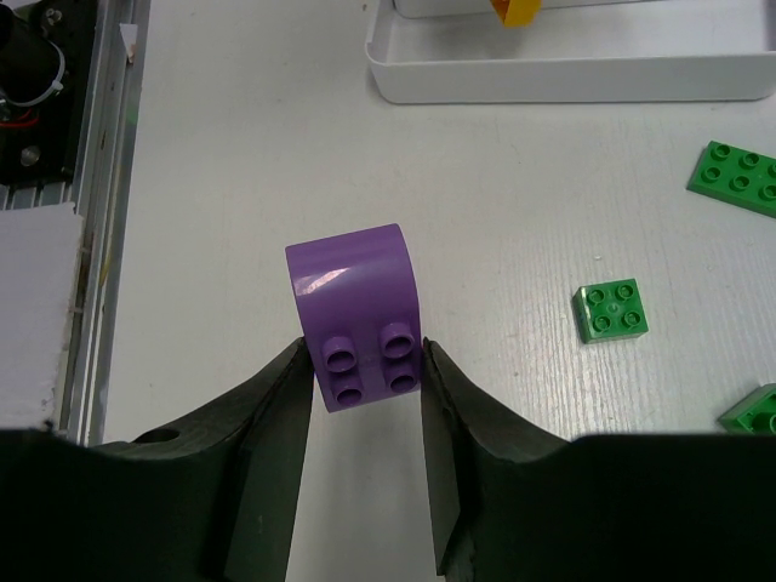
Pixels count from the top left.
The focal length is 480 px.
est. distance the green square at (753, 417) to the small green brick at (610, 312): 87 mm
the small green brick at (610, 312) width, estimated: 34 mm
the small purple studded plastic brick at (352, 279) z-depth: 121 mm
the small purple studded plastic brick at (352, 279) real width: 30 mm
